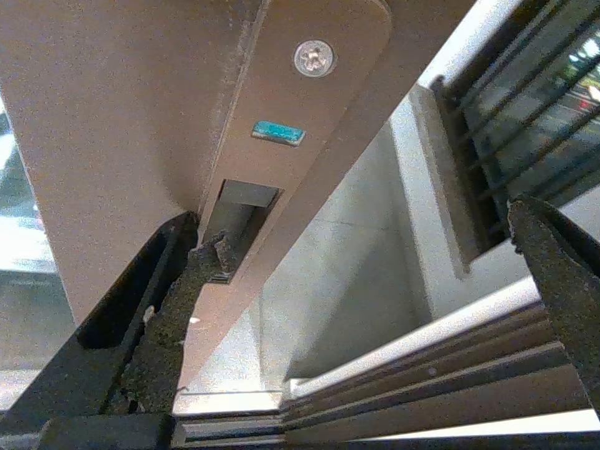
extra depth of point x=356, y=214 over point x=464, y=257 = 0.26 m.
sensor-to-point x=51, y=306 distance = 1.05 m.
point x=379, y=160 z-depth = 1.57 m.
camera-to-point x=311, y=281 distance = 1.31 m.
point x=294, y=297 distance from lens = 1.27 m.
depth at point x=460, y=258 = 1.21 m.
